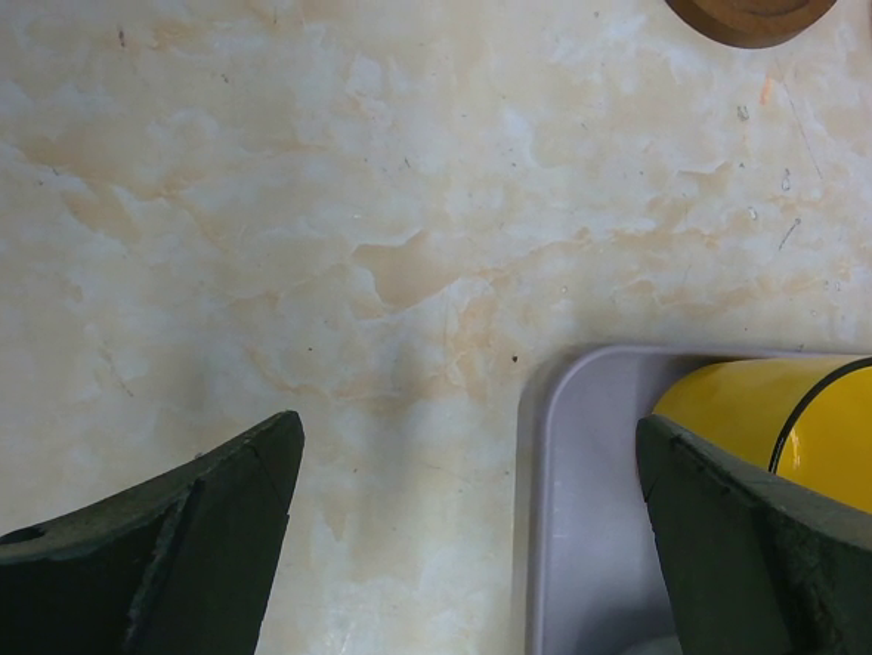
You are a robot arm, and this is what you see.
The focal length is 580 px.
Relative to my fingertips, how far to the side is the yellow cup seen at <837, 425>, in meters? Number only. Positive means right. 0.151
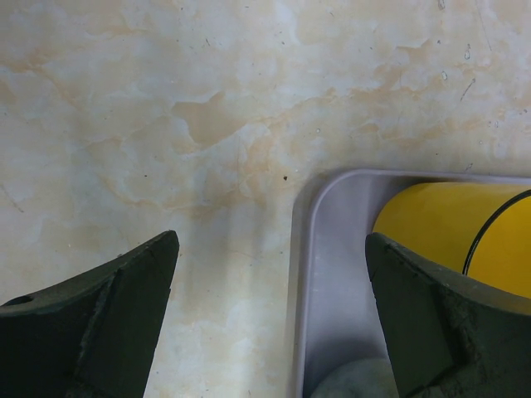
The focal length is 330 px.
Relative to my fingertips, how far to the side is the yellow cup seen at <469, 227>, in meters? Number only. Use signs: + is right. 0.088
